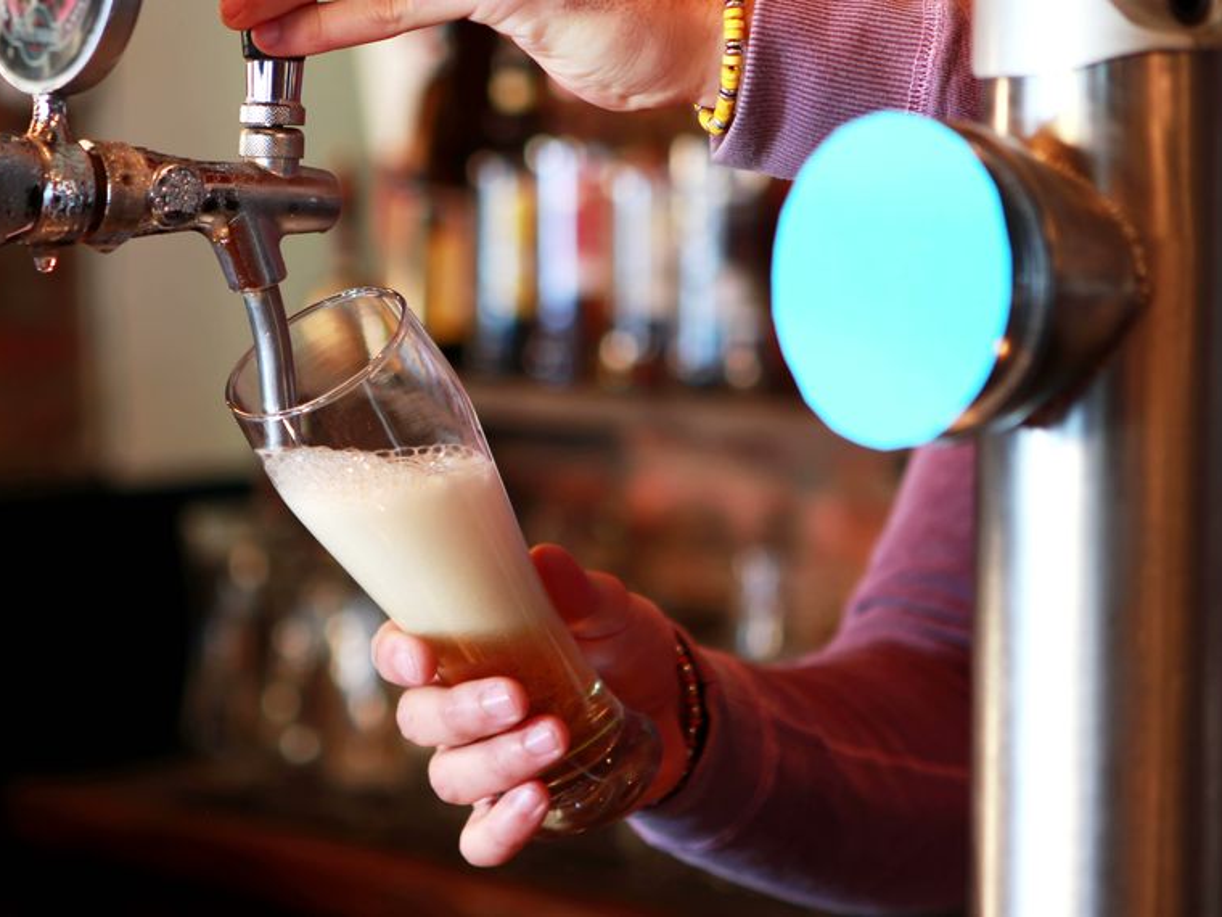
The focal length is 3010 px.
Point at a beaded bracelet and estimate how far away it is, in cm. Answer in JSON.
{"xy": [688, 711], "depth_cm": 115.0}
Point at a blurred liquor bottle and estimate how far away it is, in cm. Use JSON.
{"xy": [505, 214], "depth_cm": 236.1}
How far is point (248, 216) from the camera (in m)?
0.789
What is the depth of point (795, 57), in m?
0.812
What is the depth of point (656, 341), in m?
2.262
